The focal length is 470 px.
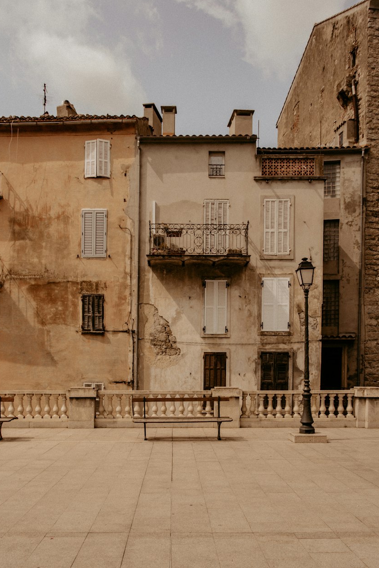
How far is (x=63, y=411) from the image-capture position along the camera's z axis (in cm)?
1394

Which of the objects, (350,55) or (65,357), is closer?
(65,357)

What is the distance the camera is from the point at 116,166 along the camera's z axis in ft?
69.5

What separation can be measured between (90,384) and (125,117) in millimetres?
11768

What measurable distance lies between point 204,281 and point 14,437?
34.3 feet

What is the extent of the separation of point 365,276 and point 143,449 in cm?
1489

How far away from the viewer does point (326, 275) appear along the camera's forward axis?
21.9 metres

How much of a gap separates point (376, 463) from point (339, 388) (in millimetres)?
12370

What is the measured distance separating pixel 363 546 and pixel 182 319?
14824 mm

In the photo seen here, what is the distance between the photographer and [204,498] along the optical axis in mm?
7544

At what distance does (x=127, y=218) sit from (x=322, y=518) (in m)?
16.3

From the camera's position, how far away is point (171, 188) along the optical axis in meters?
20.9

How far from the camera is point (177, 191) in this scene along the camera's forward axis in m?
20.9

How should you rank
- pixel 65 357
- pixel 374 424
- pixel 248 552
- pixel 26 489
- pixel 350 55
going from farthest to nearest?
pixel 350 55
pixel 65 357
pixel 374 424
pixel 26 489
pixel 248 552

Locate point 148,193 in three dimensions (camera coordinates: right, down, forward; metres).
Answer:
(-1.82, -3.99, 20.96)

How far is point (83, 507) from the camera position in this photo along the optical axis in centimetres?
709

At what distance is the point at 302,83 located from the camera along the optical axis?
3023 centimetres

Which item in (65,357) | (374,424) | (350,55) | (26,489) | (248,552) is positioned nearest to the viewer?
(248,552)

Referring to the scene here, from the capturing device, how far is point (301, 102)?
3036cm

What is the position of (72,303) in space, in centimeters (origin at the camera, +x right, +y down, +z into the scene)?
(-514, 86, 2068)

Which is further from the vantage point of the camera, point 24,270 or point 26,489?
point 24,270

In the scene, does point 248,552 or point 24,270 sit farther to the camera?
point 24,270

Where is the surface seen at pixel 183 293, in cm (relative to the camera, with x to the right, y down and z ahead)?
(-25, 42, 2041)
